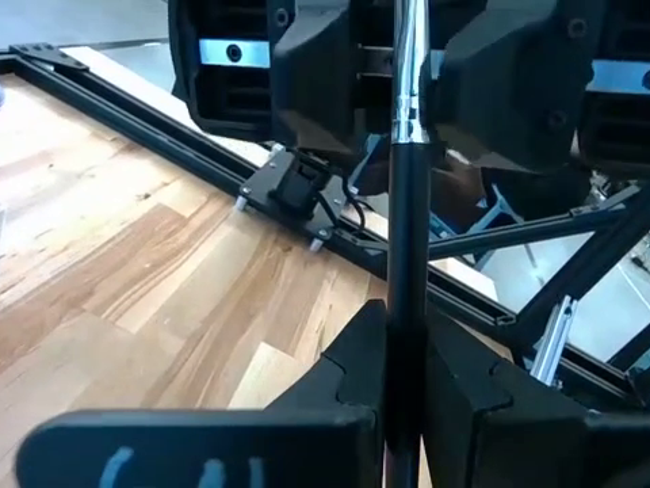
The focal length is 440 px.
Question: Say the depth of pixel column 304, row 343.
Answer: Close to 0.421 meters.

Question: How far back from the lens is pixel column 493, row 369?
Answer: Roughly 0.068 meters.

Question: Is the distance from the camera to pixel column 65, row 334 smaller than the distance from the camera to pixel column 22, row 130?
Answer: Yes

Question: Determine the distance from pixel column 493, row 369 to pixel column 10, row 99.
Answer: I'd say 0.601 meters.

